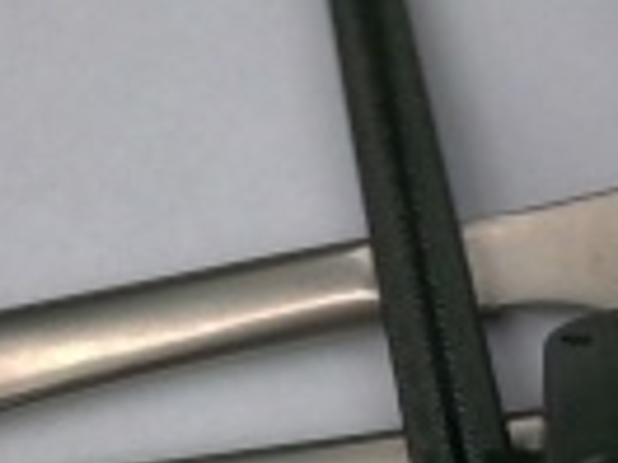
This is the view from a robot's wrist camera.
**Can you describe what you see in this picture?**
A shiny metal knife-like utensil lies on a pale surface with a long dark bar crossing over it, and parts of another metal piece and a dark object show near the bottom.

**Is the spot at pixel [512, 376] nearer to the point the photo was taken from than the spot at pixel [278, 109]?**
Yes.

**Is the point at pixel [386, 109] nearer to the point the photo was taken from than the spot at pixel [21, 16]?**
Yes.

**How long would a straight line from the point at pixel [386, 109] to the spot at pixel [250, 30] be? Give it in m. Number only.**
0.025

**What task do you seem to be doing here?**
I may be handling metal cutlery, but the close view doesn't make the task certain.

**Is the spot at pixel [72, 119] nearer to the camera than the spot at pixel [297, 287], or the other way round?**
spot at pixel [297, 287]

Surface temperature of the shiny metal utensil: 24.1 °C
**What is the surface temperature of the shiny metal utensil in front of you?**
24.1 °C

